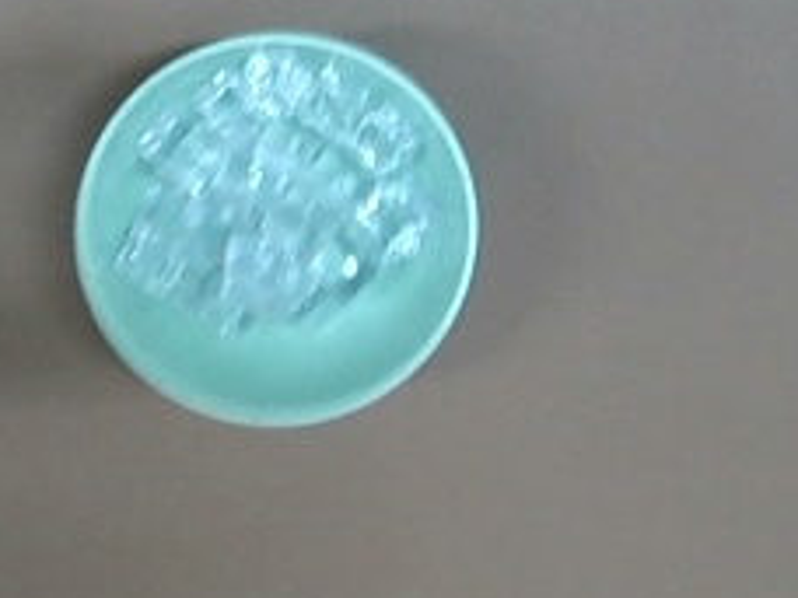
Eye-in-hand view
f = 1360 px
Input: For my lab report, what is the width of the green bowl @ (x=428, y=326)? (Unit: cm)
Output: 13.5 centimetres
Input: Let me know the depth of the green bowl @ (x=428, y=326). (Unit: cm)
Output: 46.4 centimetres
